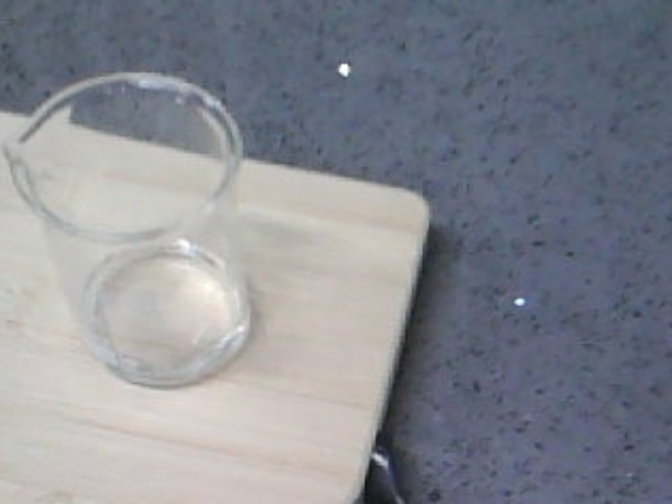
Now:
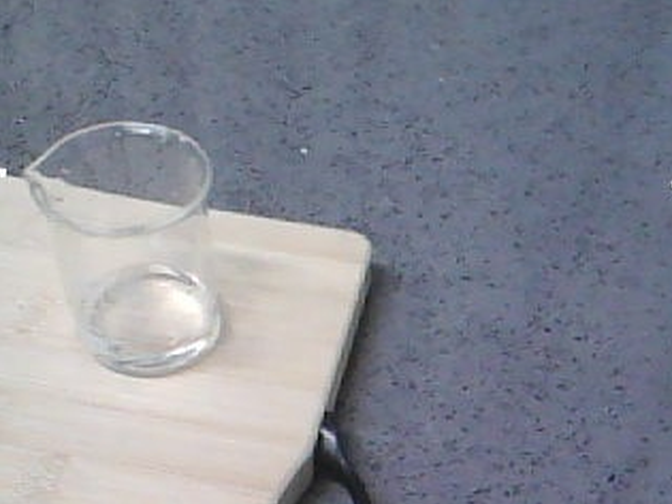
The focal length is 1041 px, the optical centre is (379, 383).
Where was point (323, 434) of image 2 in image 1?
[375, 462]
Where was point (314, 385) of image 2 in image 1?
[364, 400]
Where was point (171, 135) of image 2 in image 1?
[188, 92]
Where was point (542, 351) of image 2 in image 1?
[631, 342]
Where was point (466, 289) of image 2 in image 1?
[539, 258]
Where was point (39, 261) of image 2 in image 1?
[31, 227]
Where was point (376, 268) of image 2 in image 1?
[433, 230]
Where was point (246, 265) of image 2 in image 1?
[279, 235]
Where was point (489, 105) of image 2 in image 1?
[565, 9]
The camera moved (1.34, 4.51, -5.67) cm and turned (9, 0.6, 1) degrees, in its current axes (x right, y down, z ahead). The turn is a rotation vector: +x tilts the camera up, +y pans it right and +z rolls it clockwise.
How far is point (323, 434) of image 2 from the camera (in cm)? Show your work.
Match in image 1: (375, 462)
Lens distortion: small
With the camera's turn undone = (375, 462) rotated by (-9, -0.6, -1) degrees = (367, 630)
Disparity in y = 630 - 434 = 196 px
Pixels from centre = 630 - 383 = 247 px
Depth = (focal length * move down - pixels from centre * move ahead) / disparity = (1041 * 4.51 - 247 * (-5.67)) / 196 = (4694.91 - (-1400.49)) / 196 = 6095.4 / 196 = 31.1 cm
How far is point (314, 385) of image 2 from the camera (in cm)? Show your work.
Match in image 1: (364, 400)
Lens distortion: small
With the camera's turn undone = (364, 400) rotated by (-9, -0.6, -1) degrees = (355, 566)
Disparity in y = 566 - 385 = 181 px
Pixels from centre = 566 - 383 = 183 px
Depth = (focal length * move down - pixels from centre * move ahead) / disparity = (1041 * 4.51 - 183 * (-5.67)) / 181 = (4694.91 - (-1037.61)) / 181 = 5732.52 / 181 = 31.7 cm
